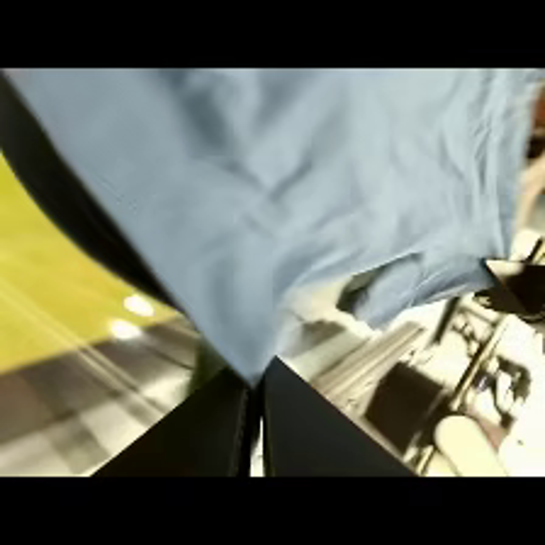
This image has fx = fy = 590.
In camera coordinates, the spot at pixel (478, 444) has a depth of 0.69 m.
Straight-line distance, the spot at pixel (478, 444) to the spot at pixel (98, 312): 0.57 m.
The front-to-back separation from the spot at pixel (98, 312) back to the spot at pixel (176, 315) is 0.05 m.
